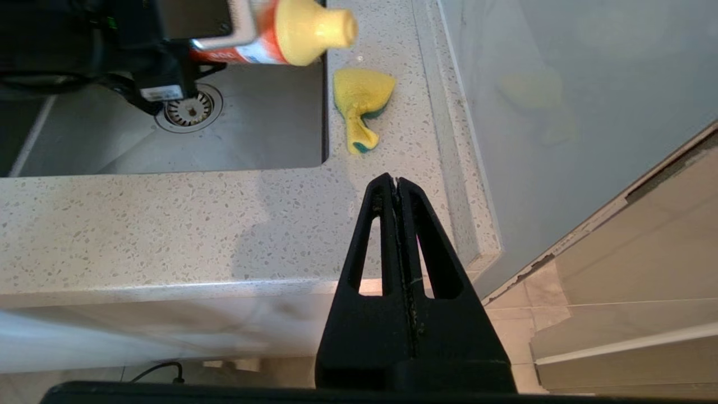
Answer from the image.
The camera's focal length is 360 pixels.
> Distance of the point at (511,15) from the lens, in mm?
The depth is 243mm.
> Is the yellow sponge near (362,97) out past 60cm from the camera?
no
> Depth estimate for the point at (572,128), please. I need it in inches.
Estimated at 7.3in.
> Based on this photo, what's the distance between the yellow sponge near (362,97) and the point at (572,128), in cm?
approx 20.1cm
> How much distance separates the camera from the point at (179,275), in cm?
The point at (179,275) sits about 29.0cm away.
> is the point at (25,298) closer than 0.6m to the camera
yes
